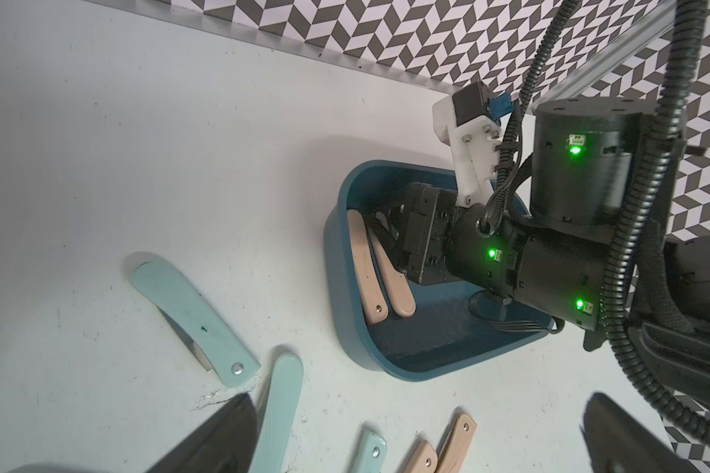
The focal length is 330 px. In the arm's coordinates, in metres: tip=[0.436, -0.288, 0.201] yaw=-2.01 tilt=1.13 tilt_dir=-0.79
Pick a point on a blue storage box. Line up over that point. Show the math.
Blue storage box: at (421, 346)
Where the gripper would land: (247, 416)
Error right in the picture ≈ 0.148 m
Error up in the picture ≈ 0.057 m
Picture right, in the arm's axes = (cos(yaw), sin(yaw)) = (cos(-2.01), sin(-2.01)) = (-0.425, -0.905)
Picture up, in the arm's axes = (-sin(yaw), cos(yaw)) = (0.905, -0.425)
Move = error right × picture right + error up × picture up = 0.148 × (-0.425, -0.905) + 0.057 × (0.905, -0.425) = (-0.011, -0.158) m
New position = tip + move = (0.436, -0.288) + (-0.011, -0.158) = (0.425, -0.446) m
Length of the move = √((-0.011)² + (-0.158)²) = 0.158 m
Lined up to begin with (within 0.02 m)? 0.158 ≥ 0.02, so no
